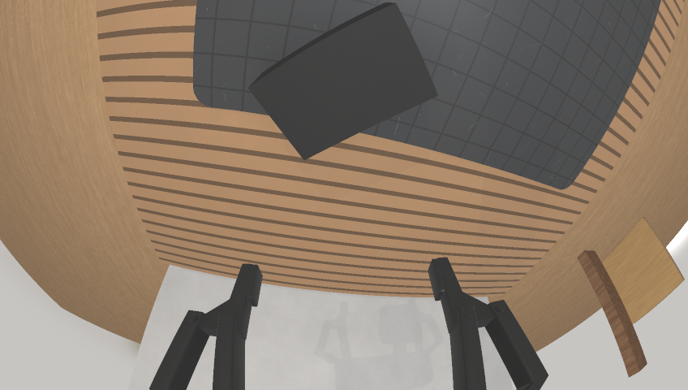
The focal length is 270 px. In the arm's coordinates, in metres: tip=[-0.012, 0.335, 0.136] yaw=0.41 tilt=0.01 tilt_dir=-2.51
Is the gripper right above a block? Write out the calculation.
Block: at (346, 81)
Where the gripper would land: (342, 143)
Offset right in the image ≈ 0.003 m
Offset up in the image ≈ 0.057 m
Image right, in the arm's axes = (cos(yaw), sin(yaw)) = (cos(0.41), sin(0.41)) = (0.917, 0.399)
Image up, in the arm's axes = (-sin(yaw), cos(yaw)) = (-0.399, 0.917)
Move = offset right · image right + offset up · image up = 0.003 · (0.917, 0.399) + 0.057 · (-0.399, 0.917) = (-0.020, 0.053) m
New position = tip + move = (-0.012, 0.335) + (-0.020, 0.053) = (-0.032, 0.388) m
Distance to move = √((-0.020)² + 0.053²) = 0.057 m
Lined up (within 0.02 m)? 0.057 ≥ 0.02, so no
